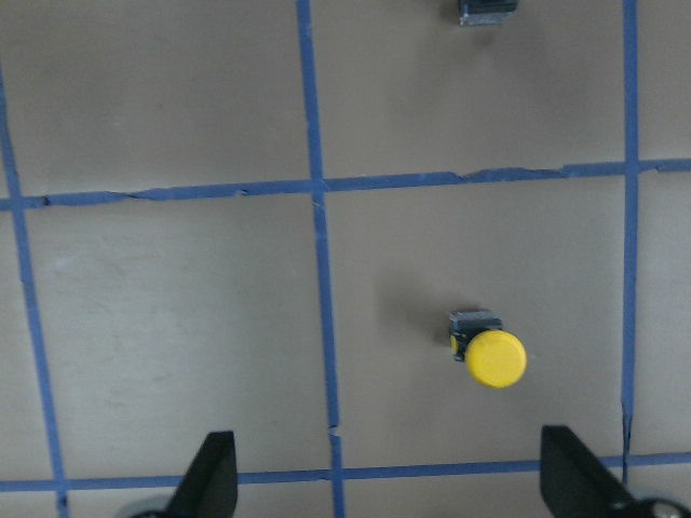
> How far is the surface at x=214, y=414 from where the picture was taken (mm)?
approx. 417 mm
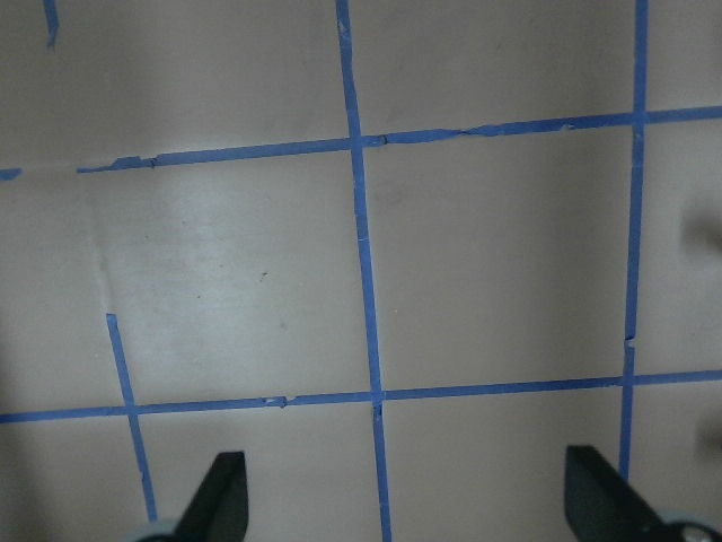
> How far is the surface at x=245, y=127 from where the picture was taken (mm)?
approx. 452 mm
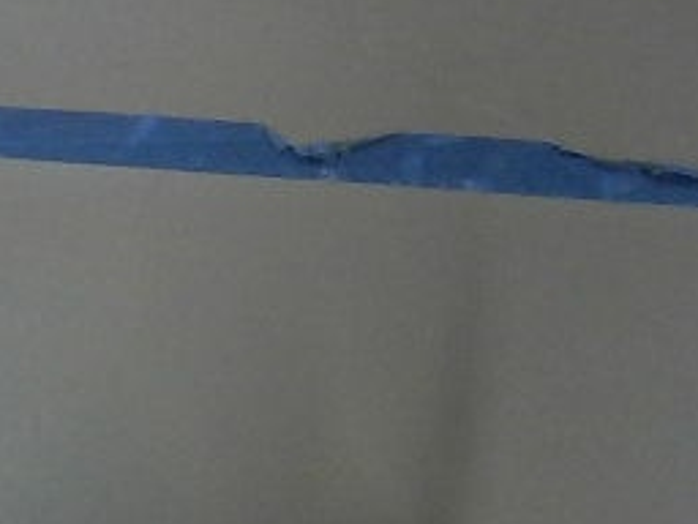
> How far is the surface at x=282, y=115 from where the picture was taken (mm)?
approx. 232 mm
